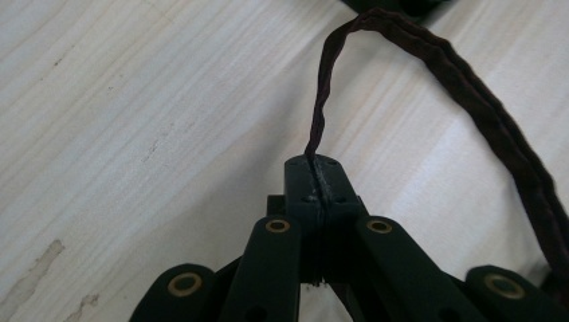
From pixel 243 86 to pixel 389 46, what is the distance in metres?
0.072

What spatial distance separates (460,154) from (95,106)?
0.167m

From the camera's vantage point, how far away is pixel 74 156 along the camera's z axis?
125 mm

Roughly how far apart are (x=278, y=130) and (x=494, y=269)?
9.2 cm

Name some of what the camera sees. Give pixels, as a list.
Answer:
- thin dark bow-tie strap (320,101)

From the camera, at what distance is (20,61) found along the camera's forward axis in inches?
5.02

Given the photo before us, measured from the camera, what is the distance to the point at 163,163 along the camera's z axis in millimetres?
127

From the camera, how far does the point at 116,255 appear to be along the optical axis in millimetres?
122

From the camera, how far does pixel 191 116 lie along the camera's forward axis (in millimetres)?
129

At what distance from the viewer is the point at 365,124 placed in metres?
0.134

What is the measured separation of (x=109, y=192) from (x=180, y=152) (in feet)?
0.113

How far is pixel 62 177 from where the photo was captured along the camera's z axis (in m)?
0.124

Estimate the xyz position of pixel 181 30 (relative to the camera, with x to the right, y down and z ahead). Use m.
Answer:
(-0.047, -0.060, 0.133)

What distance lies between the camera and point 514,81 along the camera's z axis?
0.140 m

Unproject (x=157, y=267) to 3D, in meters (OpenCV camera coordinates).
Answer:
(-0.054, 0.045, 0.123)
